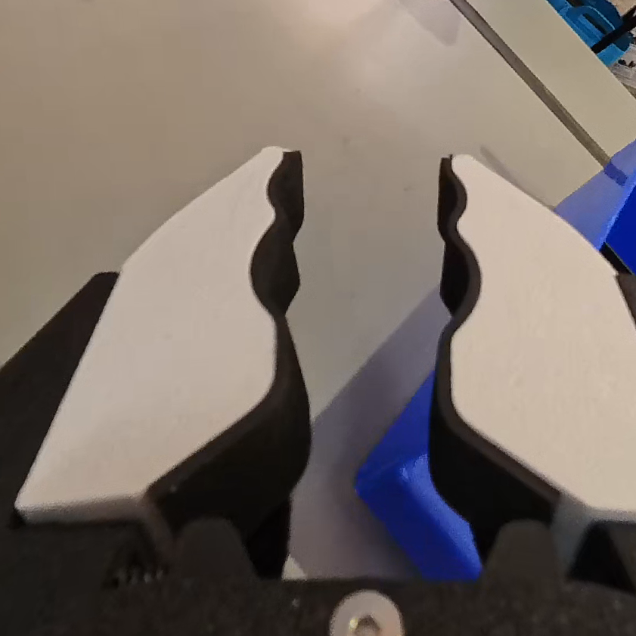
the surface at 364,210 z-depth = 30.5 cm
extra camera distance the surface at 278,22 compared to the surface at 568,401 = 25.2 cm
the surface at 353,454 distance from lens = 25.1 cm
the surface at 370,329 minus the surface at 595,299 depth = 19.4 cm
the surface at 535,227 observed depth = 9.8 cm
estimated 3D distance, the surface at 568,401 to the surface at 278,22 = 31.5 cm
